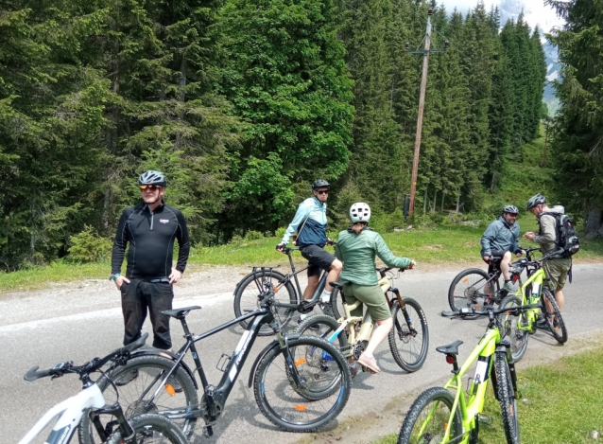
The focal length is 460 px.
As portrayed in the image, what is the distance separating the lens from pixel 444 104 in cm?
5381

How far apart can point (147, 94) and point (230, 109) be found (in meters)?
3.95

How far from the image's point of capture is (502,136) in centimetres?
6719

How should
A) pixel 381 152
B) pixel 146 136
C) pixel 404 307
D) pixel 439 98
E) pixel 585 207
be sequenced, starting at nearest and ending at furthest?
1. pixel 404 307
2. pixel 146 136
3. pixel 585 207
4. pixel 381 152
5. pixel 439 98

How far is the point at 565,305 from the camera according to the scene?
946cm

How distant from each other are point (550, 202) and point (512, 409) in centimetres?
2180

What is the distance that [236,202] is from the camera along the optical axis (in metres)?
22.7

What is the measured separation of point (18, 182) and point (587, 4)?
21.2 m

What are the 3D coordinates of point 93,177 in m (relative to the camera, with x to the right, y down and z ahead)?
(-6.96, -1.48, 15.48)

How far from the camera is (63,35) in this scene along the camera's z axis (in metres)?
11.0

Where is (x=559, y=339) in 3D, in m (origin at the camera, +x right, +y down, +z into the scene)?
(4.01, 1.82, 7.19)

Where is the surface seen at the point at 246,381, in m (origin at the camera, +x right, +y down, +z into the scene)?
(-0.63, 1.81, 5.29)

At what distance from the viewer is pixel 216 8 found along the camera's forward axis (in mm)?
16828

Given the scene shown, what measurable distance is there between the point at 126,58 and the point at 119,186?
14.1 feet

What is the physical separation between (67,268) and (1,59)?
4886 mm

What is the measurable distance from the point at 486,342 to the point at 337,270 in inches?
108

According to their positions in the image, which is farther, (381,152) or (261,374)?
(381,152)

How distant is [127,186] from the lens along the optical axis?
1476 centimetres

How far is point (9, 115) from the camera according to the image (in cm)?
973

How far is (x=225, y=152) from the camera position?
19.2 metres

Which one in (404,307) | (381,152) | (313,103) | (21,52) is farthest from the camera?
(381,152)

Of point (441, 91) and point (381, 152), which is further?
point (441, 91)

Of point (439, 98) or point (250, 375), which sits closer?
point (250, 375)
